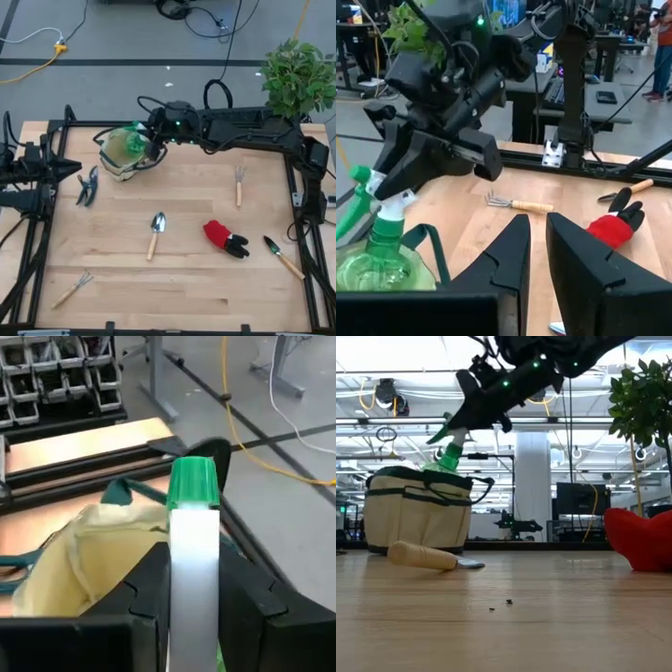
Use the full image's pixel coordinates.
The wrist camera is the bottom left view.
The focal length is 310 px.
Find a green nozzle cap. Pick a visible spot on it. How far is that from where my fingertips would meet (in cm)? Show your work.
Where the fingertips would meet: pixel (186, 553), depth ~ 10.9 cm
Green nozzle cap: pixel (194, 483), depth ~ 9.3 cm
Ahead = object depth - fingertip depth = 9.3 - 10.9 = -1.6 cm
Right of the fingertips ~ 0.1 cm
Down from the fingertips ~ -2.4 cm
Straight-line distance = sqrt(ahead**2 + right**2 + down**2) = sqrt((-1.6)**2 + 0.1**2 + (-2.4)**2) = 2.9 cm
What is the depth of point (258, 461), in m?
1.97
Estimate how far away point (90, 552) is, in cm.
24.9
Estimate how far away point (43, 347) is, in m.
1.76
